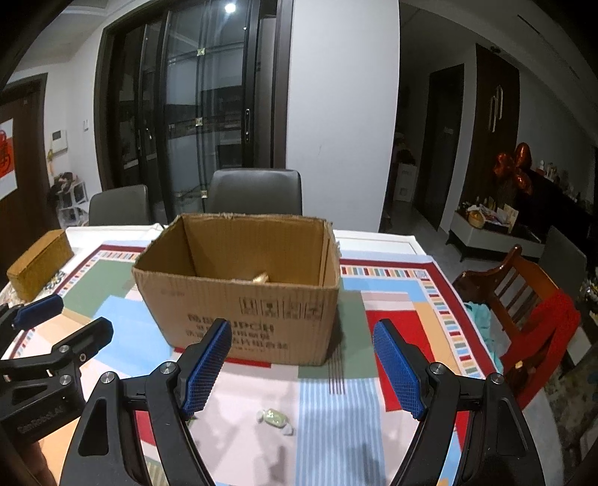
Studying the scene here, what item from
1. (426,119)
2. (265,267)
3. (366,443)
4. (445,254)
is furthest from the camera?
(426,119)

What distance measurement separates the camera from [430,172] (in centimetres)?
266.0

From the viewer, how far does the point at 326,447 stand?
19.1 cm

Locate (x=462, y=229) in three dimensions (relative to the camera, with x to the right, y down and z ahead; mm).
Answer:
(1560, -269, 1853)

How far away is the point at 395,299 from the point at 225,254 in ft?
1.040

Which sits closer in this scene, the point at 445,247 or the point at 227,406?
the point at 227,406

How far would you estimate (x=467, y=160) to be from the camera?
1.727 metres

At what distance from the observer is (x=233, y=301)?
0.216 metres

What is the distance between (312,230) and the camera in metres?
0.330

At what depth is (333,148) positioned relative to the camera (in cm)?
115.4

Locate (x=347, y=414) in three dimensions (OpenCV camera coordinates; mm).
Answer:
(55, 189, 228)

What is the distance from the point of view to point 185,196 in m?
1.489

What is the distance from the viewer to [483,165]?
167.5 cm

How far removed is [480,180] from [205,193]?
256.3 cm

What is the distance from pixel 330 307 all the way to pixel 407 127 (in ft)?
12.468

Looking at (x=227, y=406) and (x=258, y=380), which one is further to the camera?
(x=258, y=380)

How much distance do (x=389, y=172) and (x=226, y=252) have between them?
3.784ft

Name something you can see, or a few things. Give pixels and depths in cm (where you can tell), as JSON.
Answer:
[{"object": "pale green twist-wrapped candy", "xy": [274, 418], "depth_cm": 21.5}, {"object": "snack wrapper", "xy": [259, 277]}]
